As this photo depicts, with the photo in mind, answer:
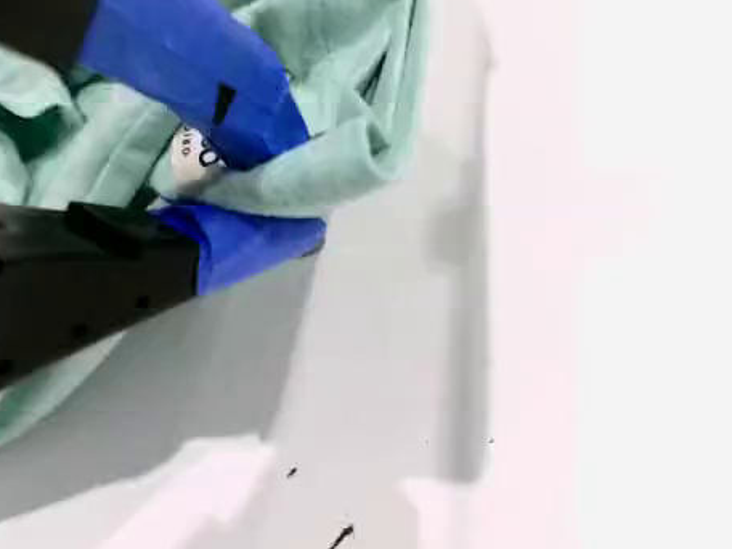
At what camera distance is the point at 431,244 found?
0.148m

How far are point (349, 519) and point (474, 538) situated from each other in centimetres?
2.4

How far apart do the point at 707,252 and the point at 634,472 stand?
46 mm

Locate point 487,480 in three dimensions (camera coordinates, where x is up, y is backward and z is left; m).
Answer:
(-0.042, -0.132, -0.023)

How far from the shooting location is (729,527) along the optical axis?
0.383ft

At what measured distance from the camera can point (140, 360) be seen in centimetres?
16.4

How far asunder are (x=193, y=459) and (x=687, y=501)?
0.096 m

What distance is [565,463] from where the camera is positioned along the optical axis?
0.419 ft

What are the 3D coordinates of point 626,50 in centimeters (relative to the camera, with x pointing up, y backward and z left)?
(5.3, -14.5, -5.5)

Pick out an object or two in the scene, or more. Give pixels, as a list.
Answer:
- tshirt (310, 2)

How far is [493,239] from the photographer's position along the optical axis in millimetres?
143

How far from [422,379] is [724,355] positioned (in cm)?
5.5

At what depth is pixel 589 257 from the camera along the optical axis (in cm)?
13.6

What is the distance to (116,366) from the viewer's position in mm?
166

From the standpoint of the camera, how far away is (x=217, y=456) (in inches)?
5.91
